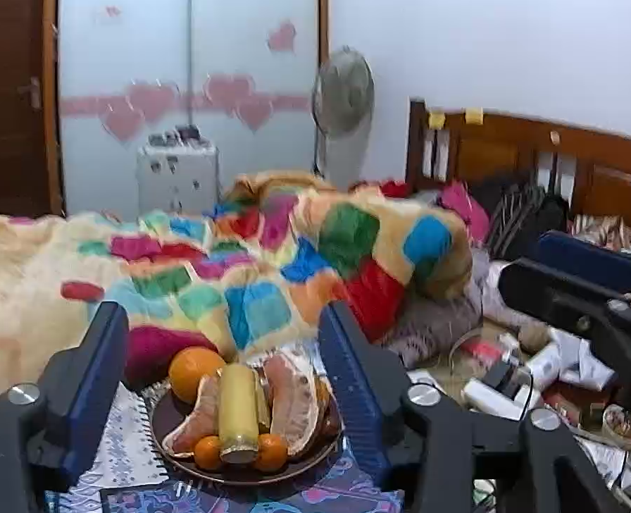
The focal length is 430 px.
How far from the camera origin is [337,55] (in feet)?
6.07

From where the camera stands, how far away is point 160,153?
5.756 feet

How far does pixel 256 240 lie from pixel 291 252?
0.19 m

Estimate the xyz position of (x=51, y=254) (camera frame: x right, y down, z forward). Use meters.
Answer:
(-0.590, 0.009, 0.848)

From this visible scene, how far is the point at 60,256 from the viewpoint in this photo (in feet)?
2.77

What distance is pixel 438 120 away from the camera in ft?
5.54

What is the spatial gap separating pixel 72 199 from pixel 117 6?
3.341 feet

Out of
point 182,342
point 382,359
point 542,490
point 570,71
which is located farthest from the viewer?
point 570,71

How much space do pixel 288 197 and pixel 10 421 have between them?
3.432 ft

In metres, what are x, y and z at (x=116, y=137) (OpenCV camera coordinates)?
(-0.984, -0.586, 1.938)

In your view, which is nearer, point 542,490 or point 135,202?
point 542,490

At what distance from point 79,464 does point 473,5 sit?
1.80m

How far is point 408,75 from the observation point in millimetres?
1832

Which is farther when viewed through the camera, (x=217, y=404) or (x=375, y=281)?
(x=375, y=281)

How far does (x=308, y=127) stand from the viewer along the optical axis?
2.42 meters

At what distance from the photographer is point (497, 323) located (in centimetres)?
105.2

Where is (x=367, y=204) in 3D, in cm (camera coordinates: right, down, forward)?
(11.1, -10.7, 91.4)

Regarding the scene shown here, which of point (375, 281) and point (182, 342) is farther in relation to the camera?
point (375, 281)

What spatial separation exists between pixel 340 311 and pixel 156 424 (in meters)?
0.35

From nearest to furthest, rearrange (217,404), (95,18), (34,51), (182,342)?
1. (217,404)
2. (182,342)
3. (95,18)
4. (34,51)

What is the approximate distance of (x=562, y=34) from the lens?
3.703ft

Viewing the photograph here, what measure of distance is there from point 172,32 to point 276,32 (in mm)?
584

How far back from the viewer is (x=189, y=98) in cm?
205.1
